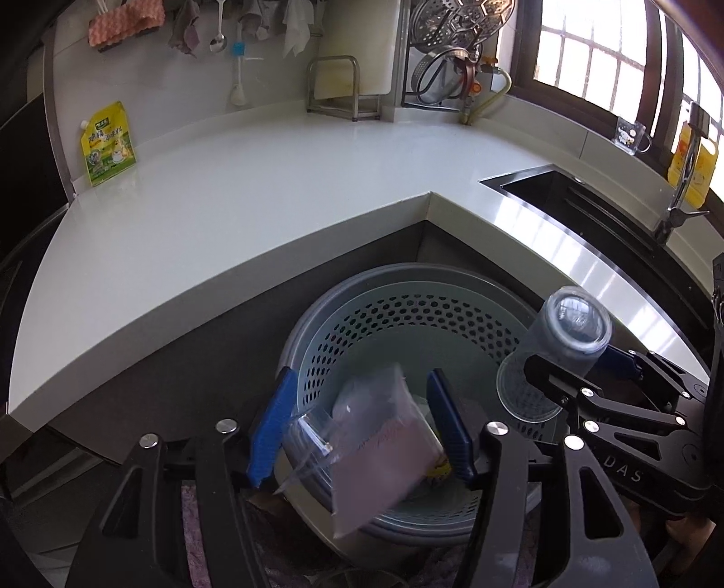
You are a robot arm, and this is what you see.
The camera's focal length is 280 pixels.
Operator: How far away does the bin at (407,289) sit from the point where this was shot in centimeters? Roughly is fine.
Robot: Roughly 31cm.
Operator: Less than 20cm from the camera: is that where point (313,83) is?
Robot: Nope.
Operator: Point (135,330): how much farther than point (237,469) in centimeters? Roughly is fine.
Robot: That's about 9cm.
Operator: point (471,469) vs the table at (271,180), which is further away
Robot: The table at (271,180) is the more distant one.
Operator: Determine whether point (418,153) is positioned farther from the camera than point (206,358).
Robot: Yep.
Operator: Let me know the depth of point (443,391). Use centimeters. Roughly is fine.
Robot: Roughly 10cm from the viewpoint.
Operator: Work out how far the table at (271,180) is from the bin at (407,289). Use centimeters. Roughly is fine.
Robot: Roughly 20cm in a straight line.
